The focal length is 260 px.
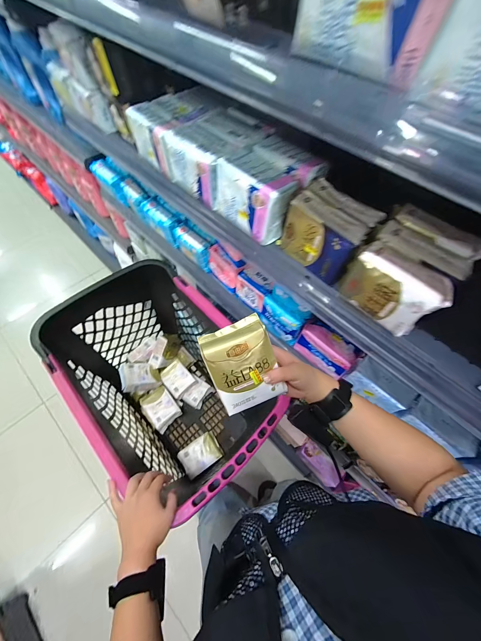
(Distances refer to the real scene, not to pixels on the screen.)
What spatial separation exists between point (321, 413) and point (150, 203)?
0.687 metres

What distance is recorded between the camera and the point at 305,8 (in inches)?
8.50

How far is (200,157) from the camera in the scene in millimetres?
425

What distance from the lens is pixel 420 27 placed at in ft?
0.603

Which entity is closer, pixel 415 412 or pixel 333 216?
pixel 333 216

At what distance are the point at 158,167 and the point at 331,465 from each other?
1127 millimetres

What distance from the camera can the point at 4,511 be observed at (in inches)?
48.78

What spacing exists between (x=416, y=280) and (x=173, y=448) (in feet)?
2.820

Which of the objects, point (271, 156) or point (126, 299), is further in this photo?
point (126, 299)

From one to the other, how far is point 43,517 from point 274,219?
5.844 ft

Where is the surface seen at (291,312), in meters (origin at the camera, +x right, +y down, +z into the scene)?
(0.109, -0.018, 0.545)

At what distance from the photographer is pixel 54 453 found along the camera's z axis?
144.5 cm

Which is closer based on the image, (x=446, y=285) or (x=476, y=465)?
(x=446, y=285)

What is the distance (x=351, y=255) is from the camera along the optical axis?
34.5cm

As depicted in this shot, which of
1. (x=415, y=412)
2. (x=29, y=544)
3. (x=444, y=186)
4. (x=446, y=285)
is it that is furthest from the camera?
(x=29, y=544)

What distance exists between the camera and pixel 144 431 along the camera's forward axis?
773 mm

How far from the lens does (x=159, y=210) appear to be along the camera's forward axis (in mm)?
703

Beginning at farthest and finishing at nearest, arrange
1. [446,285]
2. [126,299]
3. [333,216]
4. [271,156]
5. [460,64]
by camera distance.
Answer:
[126,299]
[271,156]
[333,216]
[446,285]
[460,64]

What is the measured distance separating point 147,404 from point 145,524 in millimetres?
475

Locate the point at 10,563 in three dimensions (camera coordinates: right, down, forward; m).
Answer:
(-1.036, 1.092, 1.151)

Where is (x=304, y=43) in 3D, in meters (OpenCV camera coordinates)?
(0.058, -0.251, 0.232)

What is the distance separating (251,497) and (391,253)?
47.71 inches

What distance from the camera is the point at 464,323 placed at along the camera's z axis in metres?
0.452
